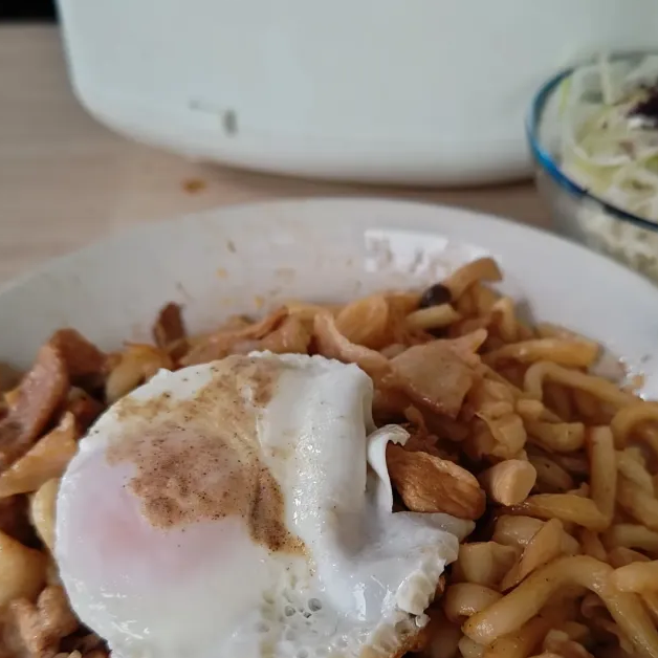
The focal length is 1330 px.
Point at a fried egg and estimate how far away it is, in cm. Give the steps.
Pixel: (248, 533)
Opposite edges: (59, 492), (441, 569)
Span in pixels = sqrt((441 - 59)**2 + (569 - 492)**2) = 390 px
Actual span ~ 9.5 cm
Distance from the camera = focal length * actual span / span in pixels = 1330 * 9.5 / 390 = 32.4 cm
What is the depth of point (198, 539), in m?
0.322
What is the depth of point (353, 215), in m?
0.418
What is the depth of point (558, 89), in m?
0.432
